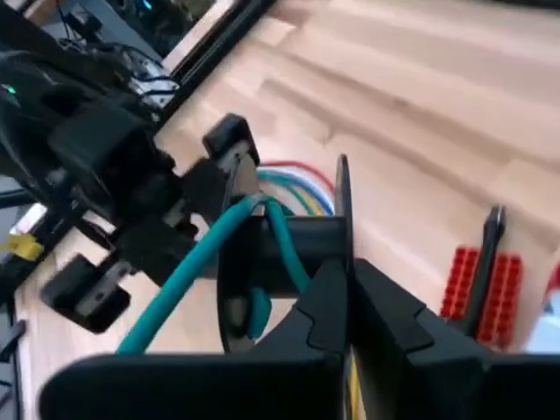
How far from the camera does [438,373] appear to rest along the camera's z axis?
1.89 inches

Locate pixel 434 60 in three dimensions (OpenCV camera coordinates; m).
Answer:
(0.164, -0.159, 0.386)

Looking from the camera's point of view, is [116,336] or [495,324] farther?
[116,336]

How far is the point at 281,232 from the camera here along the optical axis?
0.395ft

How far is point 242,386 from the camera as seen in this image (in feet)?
0.12

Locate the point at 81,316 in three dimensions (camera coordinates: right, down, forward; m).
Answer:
(-0.119, 0.064, 0.239)

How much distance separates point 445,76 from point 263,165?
0.22 meters

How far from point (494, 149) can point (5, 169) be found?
1.181 ft

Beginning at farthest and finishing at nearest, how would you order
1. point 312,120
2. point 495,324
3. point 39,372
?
point 39,372 > point 312,120 > point 495,324

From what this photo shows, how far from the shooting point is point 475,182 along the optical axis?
0.30 m

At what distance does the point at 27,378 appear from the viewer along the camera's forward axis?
0.53m

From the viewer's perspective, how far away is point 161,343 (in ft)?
1.39

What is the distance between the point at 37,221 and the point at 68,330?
0.842 feet

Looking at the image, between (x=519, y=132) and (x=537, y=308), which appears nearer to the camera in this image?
(x=537, y=308)

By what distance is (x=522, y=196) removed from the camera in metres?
0.28

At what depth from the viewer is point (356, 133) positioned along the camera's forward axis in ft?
1.32

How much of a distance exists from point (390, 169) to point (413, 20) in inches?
8.10
